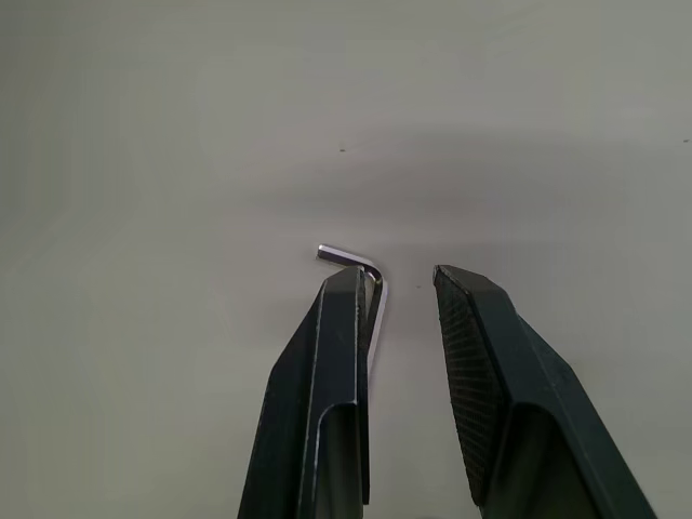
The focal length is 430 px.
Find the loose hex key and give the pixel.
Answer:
(342, 256)

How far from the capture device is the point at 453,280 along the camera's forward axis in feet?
0.278

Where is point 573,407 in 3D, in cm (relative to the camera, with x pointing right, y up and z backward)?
(3.2, -2.1, -5.9)

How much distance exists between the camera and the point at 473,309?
7.2 centimetres

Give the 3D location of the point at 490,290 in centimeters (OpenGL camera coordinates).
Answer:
(2.7, -0.6, -7.7)

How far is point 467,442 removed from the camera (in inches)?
2.87

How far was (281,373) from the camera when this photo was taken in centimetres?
6.6

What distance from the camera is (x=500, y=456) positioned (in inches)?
2.52

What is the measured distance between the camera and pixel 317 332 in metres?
0.070

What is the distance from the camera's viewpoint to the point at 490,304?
0.073 meters

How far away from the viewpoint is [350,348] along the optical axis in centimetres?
6.6
